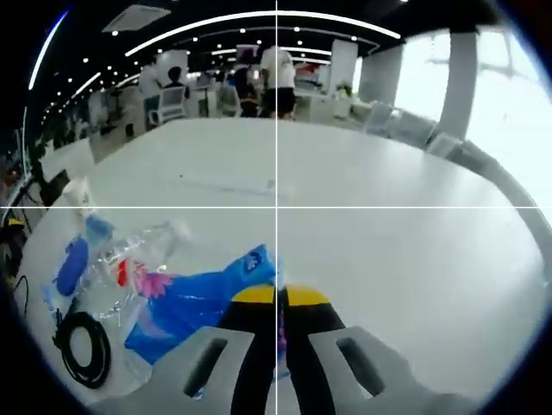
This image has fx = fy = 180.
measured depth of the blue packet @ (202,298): 10.3 cm
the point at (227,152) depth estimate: 45.2 cm
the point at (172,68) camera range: 181.2 cm
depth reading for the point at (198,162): 40.4 cm
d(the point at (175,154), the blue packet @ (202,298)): 47.0 cm
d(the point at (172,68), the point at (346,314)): 317.6 cm
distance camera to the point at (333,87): 423.5 cm
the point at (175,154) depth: 44.8 cm
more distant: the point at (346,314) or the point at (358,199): the point at (358,199)
